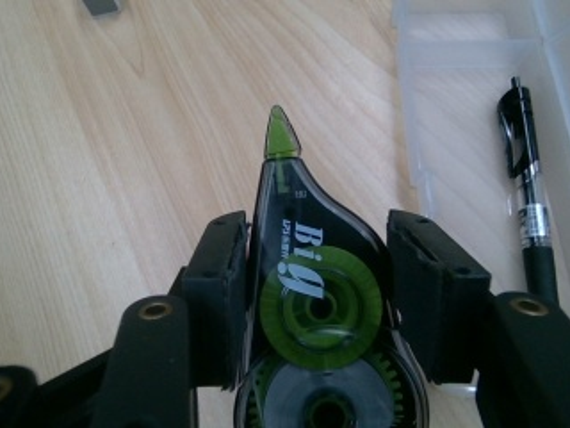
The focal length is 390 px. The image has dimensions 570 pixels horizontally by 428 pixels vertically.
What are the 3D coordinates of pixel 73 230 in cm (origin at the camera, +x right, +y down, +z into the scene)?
(-10.5, 0.8, 19.2)

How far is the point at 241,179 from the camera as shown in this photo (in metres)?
0.199

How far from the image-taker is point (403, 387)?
84mm

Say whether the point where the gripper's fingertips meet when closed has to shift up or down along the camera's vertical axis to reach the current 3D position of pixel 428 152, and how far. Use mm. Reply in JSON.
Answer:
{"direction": "up", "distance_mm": 41}

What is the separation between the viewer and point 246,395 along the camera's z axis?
0.086 metres

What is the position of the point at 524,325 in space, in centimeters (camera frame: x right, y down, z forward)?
(3.9, 1.8, 6.3)

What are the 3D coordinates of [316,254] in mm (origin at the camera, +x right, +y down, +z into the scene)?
(7, 9, 90)

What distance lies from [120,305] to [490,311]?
0.160 meters

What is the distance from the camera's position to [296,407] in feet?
0.275

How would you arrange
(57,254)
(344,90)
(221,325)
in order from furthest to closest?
(344,90) > (57,254) > (221,325)

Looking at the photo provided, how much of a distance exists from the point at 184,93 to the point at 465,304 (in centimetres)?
19.2

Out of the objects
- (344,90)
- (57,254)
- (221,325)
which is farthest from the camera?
(344,90)

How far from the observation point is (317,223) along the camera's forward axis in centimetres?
9.1

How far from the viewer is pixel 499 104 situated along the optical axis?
20.4 cm

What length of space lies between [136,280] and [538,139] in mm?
216

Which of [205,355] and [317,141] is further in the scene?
[317,141]

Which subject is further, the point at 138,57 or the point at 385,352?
the point at 138,57

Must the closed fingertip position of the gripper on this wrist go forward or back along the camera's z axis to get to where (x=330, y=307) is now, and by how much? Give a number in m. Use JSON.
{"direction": "back", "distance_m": 0.025}

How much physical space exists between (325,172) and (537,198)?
0.331ft

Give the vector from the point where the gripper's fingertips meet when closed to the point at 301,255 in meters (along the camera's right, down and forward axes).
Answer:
(-0.005, 0.001, -0.023)

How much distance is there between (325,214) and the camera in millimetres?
92

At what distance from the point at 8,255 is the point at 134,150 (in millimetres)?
80

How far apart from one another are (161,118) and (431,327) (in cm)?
18.4

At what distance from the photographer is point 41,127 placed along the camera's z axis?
21.3 cm

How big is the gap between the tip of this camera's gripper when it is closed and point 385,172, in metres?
0.100

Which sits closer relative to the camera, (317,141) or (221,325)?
(221,325)

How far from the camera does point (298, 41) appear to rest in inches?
8.96
